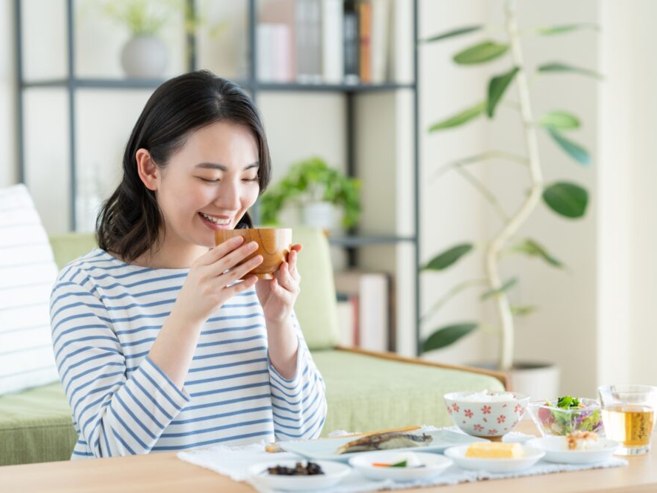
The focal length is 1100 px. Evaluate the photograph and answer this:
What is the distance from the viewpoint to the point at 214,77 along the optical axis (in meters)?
1.71

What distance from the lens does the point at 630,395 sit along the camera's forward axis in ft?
4.56

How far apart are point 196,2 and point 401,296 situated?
1.27 m

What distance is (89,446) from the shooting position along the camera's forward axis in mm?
1533

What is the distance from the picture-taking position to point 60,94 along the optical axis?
3.59 m

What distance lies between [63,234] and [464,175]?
1.91 m

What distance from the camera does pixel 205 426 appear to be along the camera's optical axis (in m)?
1.64

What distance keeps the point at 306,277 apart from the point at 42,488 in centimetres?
194

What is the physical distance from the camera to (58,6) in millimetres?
3510

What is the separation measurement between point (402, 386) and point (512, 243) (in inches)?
70.7

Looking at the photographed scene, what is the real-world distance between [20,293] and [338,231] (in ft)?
5.76

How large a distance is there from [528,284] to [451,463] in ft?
9.98

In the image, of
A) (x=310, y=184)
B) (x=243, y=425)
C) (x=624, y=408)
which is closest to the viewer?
(x=624, y=408)

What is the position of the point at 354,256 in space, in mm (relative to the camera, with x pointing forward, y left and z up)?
(4228, -99, -40)

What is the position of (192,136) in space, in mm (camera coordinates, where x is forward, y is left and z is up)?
(1642, 203, 164)

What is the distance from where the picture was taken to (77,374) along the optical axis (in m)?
1.54

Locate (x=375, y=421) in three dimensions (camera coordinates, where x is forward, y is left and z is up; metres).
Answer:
(2.55, -0.11, -0.40)

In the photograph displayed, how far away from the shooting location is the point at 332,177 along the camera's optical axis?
380cm

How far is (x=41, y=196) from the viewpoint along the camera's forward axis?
3550mm

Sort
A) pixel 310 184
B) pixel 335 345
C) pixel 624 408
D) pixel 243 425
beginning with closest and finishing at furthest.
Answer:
pixel 624 408
pixel 243 425
pixel 335 345
pixel 310 184

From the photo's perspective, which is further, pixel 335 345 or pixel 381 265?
pixel 381 265

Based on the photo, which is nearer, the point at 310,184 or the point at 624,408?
the point at 624,408

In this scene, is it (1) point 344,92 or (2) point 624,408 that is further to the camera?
(1) point 344,92
